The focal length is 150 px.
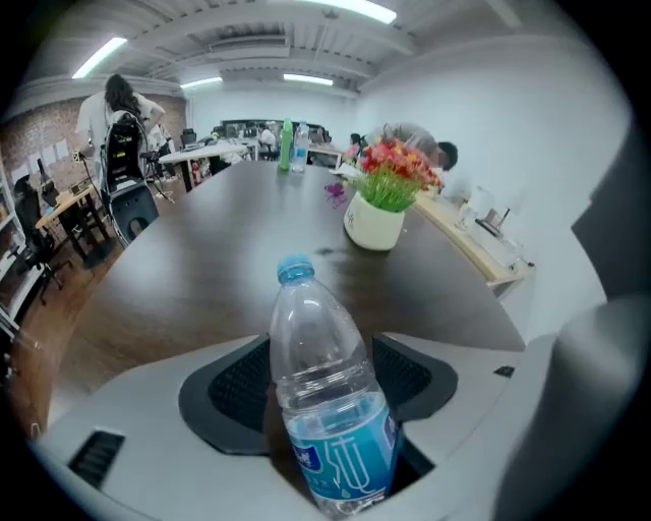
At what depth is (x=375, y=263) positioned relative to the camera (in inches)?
10.66

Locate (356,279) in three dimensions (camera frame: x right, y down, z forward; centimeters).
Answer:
(5.0, 3.2, 23.2)

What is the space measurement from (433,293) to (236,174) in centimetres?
74.6

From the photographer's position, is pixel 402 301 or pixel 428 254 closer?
pixel 402 301

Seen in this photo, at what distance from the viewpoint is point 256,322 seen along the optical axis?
0.156 meters

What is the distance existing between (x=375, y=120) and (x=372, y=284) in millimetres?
4155

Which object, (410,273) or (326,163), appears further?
(326,163)

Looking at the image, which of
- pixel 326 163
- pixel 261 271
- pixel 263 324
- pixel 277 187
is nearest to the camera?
pixel 263 324

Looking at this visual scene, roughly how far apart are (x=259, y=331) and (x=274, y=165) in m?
0.824

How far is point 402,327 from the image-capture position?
0.179m

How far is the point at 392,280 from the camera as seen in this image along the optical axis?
244 mm

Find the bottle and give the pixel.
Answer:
(329,408)

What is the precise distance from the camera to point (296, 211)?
14.35 inches

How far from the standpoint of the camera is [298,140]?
591 mm

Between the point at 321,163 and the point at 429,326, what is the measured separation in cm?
352.8

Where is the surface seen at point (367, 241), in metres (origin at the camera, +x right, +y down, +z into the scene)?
(0.083, -0.033, 0.286)

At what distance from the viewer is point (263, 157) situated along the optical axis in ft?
11.436

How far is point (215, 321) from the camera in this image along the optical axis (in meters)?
0.144
